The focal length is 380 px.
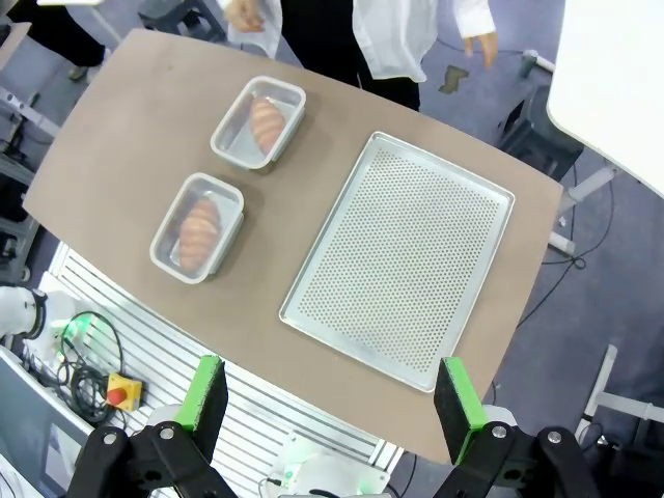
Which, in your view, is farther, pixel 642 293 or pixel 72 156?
pixel 642 293

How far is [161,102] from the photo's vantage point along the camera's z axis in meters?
0.774

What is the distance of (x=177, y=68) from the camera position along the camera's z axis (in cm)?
78.8

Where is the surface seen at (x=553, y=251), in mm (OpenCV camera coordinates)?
(990, -25, 1492)

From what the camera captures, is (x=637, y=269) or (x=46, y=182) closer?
(x=46, y=182)

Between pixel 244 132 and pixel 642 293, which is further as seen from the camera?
pixel 642 293

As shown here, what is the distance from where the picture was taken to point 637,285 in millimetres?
1445

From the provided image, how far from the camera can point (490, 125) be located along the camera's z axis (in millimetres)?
1649

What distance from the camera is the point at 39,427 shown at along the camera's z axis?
0.730 m

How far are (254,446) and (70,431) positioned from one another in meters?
0.502

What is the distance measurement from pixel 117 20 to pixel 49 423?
2.595m

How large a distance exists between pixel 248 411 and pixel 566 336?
1.404 metres

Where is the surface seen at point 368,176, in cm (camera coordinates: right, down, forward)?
(6.8, -15.2, 70.2)

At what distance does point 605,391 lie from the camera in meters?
1.381

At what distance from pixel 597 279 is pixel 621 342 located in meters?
0.353

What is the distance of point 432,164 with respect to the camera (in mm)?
698

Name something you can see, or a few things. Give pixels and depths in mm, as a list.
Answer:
- perforated metal tray [399,256]: 673 mm

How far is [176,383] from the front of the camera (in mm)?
800
